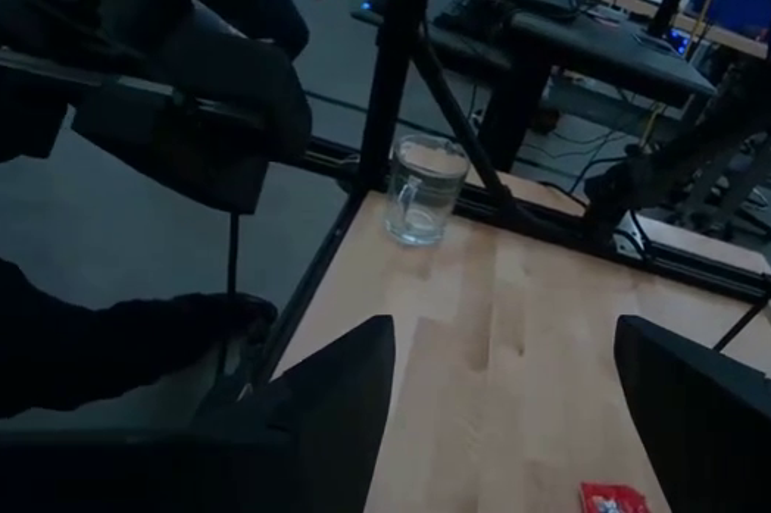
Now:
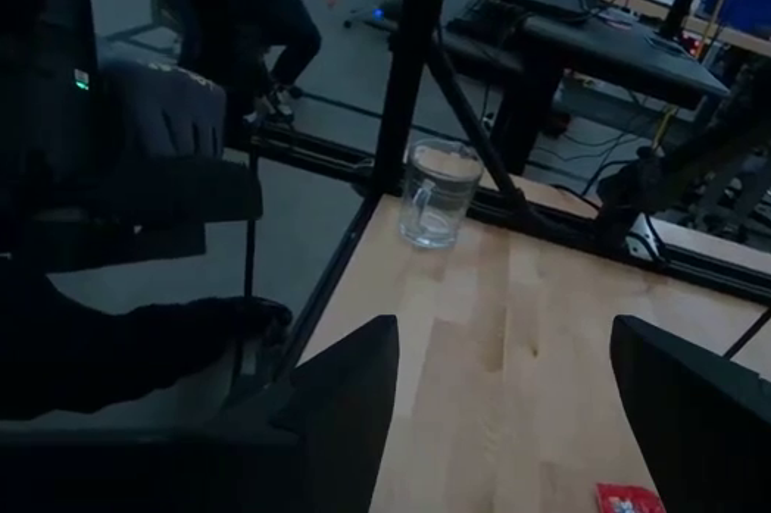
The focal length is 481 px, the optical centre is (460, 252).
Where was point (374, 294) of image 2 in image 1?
[359, 292]
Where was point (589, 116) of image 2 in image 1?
[578, 114]
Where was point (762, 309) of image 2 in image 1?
[747, 307]
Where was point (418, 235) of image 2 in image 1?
[403, 232]
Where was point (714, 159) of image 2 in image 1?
[700, 157]
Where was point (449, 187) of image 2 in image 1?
[435, 184]
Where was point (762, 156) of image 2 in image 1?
[749, 155]
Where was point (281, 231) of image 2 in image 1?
[267, 227]
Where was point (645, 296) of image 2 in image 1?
[631, 294]
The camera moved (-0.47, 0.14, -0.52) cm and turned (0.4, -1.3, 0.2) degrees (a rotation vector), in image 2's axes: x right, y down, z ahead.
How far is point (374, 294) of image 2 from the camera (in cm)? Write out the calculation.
In image 1: (359, 292)
Lens distortion: small
With the camera's turn undone = (359, 292) rotated by (-0.4, 1.3, -0.2) degrees = (370, 296)
Disparity in x = 370 − 374 = -4 px, too small to triangulate
Estimated depth ≈ 56.6 cm
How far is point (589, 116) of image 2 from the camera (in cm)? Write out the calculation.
In image 1: (578, 114)
Lens distortion: small
With the camera's turn undone = (578, 114) rotated by (-0.4, 1.3, -0.2) degrees = (589, 116)
Disparity in x = 589 − 589 = 0 px, too small to triangulate
Estimated depth ≈ 271.8 cm
